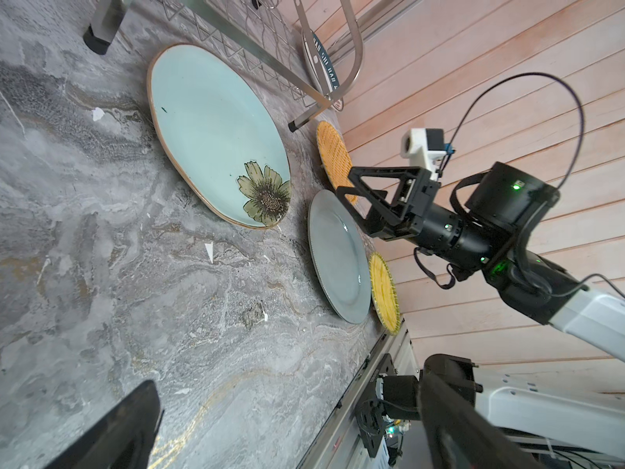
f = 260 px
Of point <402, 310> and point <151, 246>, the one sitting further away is point <402, 310>.
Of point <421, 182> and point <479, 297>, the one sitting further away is point <479, 297>.
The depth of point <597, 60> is 23in.
